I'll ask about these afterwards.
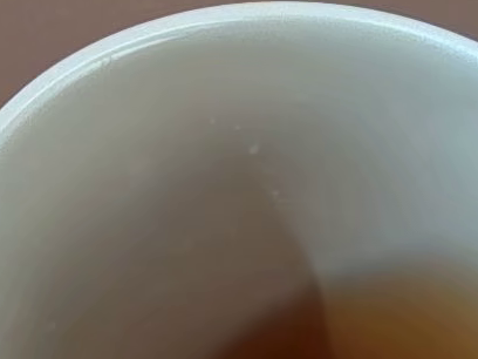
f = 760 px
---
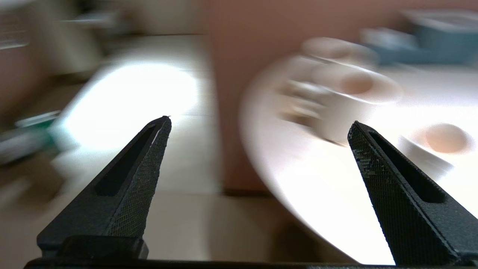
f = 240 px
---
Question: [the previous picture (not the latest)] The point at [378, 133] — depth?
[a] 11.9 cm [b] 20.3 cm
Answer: a

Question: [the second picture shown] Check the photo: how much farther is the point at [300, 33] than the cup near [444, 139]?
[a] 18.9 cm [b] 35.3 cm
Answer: b

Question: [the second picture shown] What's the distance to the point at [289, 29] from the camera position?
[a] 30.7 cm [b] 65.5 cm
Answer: b

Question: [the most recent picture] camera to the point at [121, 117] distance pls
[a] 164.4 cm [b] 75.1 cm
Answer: a

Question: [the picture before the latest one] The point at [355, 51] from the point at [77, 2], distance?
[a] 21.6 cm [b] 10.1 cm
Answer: a

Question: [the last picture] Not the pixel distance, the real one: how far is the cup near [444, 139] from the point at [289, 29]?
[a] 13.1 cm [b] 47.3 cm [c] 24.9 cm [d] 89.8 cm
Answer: b

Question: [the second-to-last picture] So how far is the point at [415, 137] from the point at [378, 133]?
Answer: 0.6 cm

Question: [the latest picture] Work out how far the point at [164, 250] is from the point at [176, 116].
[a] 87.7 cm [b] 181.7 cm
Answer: a

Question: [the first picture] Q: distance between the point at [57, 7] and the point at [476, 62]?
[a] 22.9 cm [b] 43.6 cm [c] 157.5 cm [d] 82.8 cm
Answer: a

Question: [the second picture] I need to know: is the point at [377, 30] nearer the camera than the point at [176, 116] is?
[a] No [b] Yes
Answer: b

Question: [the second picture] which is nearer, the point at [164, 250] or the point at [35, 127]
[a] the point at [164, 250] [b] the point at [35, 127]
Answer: a

